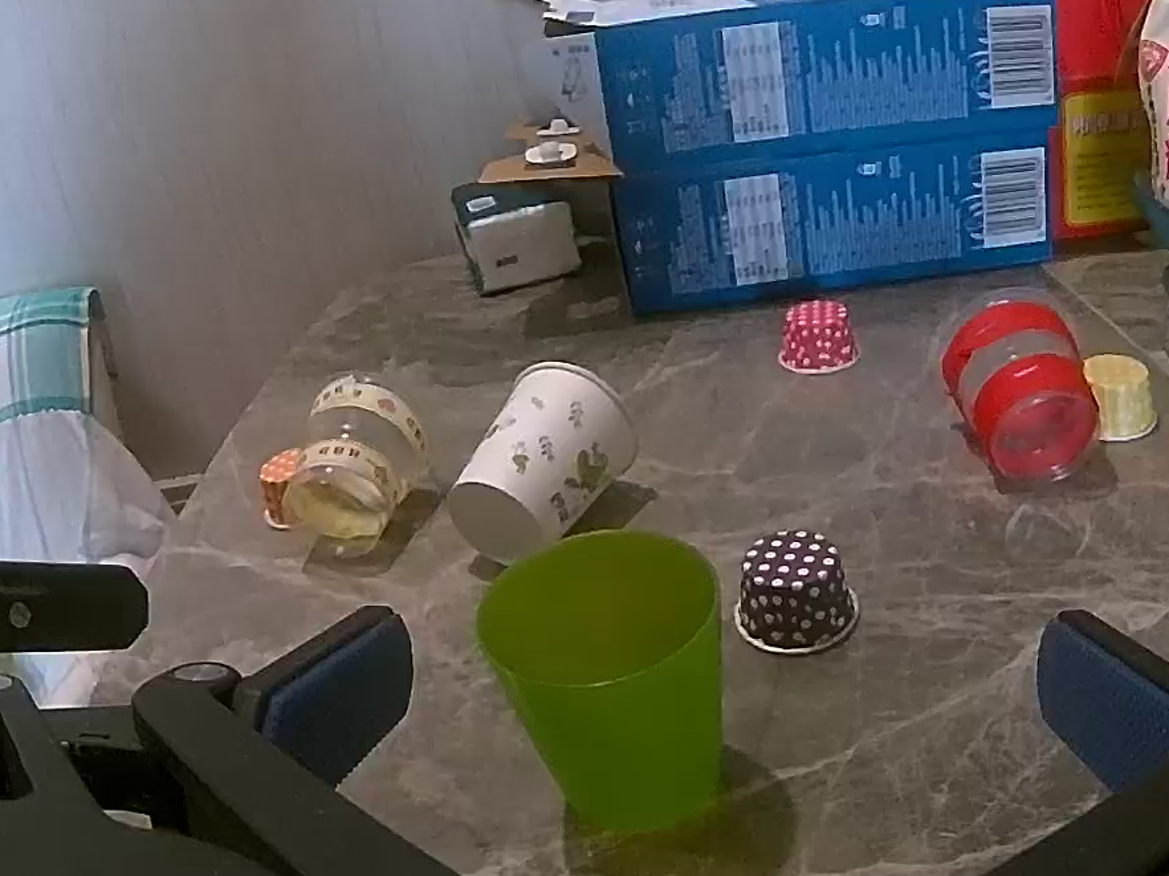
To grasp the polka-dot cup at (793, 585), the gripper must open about 4.3 cm.
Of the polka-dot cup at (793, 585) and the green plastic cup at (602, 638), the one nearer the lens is the green plastic cup.
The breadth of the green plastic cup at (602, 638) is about 6.2 cm.
